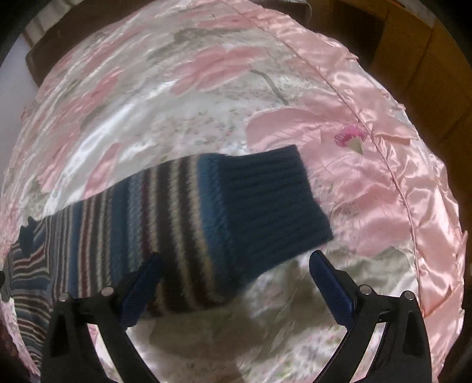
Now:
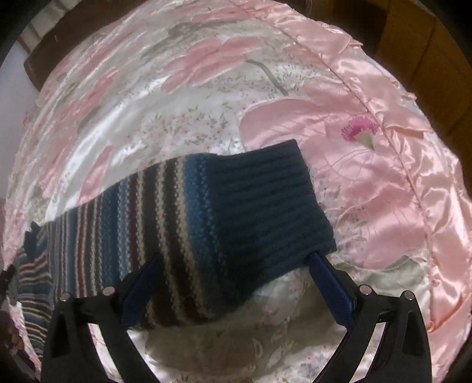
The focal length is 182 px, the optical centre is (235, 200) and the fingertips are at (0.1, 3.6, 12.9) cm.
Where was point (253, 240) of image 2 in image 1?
[259, 230]
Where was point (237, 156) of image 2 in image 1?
[244, 157]
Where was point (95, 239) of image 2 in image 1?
[102, 231]
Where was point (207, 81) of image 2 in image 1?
[214, 88]
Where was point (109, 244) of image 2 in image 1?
[119, 234]
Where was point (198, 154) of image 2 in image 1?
[209, 154]
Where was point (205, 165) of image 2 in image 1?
[217, 163]
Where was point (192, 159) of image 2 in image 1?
[205, 157]
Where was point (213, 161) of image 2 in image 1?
[224, 160]
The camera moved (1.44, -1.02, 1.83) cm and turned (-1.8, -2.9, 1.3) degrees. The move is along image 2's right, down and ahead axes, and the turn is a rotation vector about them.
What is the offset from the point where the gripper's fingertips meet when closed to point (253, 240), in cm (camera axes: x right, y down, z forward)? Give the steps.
Match in image 1: (259, 230)
Lens distortion: too large to triangulate
Estimated depth ≈ 11.6 cm
Right of the camera = (x - centre x) × depth / focal length = (253 - 235) × 11.6 / 182 = 1.1 cm
Down from the camera = (y - centre y) × depth / focal length = (240 - 200) × 11.6 / 182 = 2.5 cm
Offset = (right, down, depth) - fingertips = (1.1, 2.5, 11.6) - (0.1, 3.6, 12.9) = (1.0, -1.1, -1.3) cm
Would closing now pinch that exact spot? maybe
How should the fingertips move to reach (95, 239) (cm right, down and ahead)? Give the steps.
Match in image 1: (102, 231)
Lens distortion: too large to triangulate
Estimated depth ≈ 14.6 cm
Right of the camera ≈ -14.7 cm
Down from the camera ≈ 4.1 cm
Offset = (right, down, depth) - fingertips = (-14.7, 4.1, 14.6) - (0.1, 3.6, 12.9) = (-14.8, 0.5, 1.7) cm
Would closing now pinch that exact spot? no
